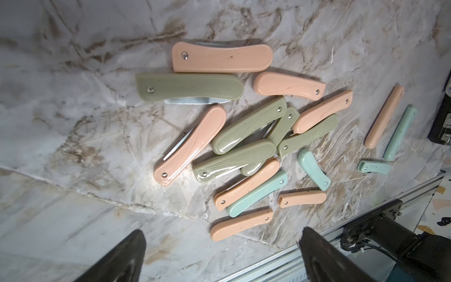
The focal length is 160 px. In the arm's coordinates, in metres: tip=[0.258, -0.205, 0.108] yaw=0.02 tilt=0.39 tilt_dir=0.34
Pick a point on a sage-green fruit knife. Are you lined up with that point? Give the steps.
Sage-green fruit knife: pixel (179, 88)
Spot straight below the gripper: (193, 169)
Gap right in the image ≈ -0.007 m
Gap up in the image ≈ 0.077 m
Image right, in the arm's axes = (cos(yaw), sin(yaw)) = (cos(0.02), sin(0.02)) = (1.000, 0.020)
Image up, in the arm's axes = (-sin(yaw), cos(yaw)) = (-0.020, 1.000)
Move = gap right × image right + gap up × image up = -0.007 × (1.000, 0.020) + 0.077 × (-0.020, 1.000) = (-0.009, 0.077) m
New position = tip + move = (0.258, -0.205) + (-0.009, 0.077) = (0.249, -0.128) m
Distance to move = √((-0.009)² + 0.077²) = 0.078 m
Lined up (within 0.02 m)? 0.078 ≥ 0.02, so no
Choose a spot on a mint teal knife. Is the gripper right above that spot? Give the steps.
Mint teal knife: pixel (276, 182)
Spot straight below the gripper: (193, 169)
Gap right in the image ≈ 0.112 m
Gap up in the image ≈ -0.039 m
Image right, in the arm's axes = (cos(yaw), sin(yaw)) = (cos(0.02), sin(0.02)) = (1.000, 0.020)
Image up, in the arm's axes = (-sin(yaw), cos(yaw)) = (-0.020, 1.000)
Move = gap right × image right + gap up × image up = 0.112 × (1.000, 0.020) + (-0.039) × (-0.020, 1.000) = (0.113, -0.037) m
New position = tip + move = (0.258, -0.205) + (0.113, -0.037) = (0.371, -0.242) m
Distance to move = √(0.113² + (-0.037)²) = 0.119 m
Lined up (within 0.02 m)? 0.119 ≥ 0.02, so no
